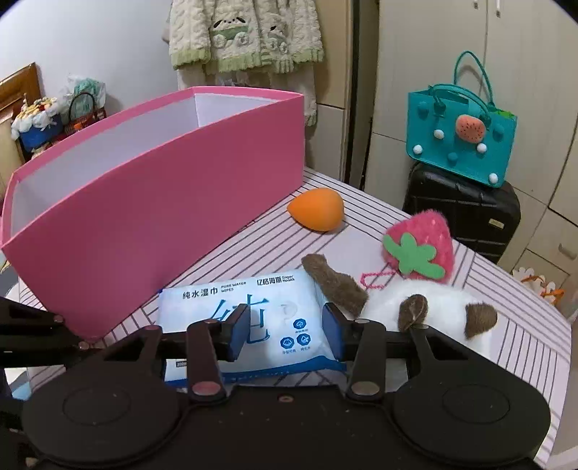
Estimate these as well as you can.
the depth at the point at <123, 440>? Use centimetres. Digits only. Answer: 3.4
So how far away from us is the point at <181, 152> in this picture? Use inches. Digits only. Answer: 6.6
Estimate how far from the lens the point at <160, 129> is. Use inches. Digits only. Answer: 12.9
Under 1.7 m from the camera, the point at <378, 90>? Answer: yep
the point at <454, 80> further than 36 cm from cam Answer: yep
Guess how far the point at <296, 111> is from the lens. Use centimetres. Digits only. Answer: 24.0
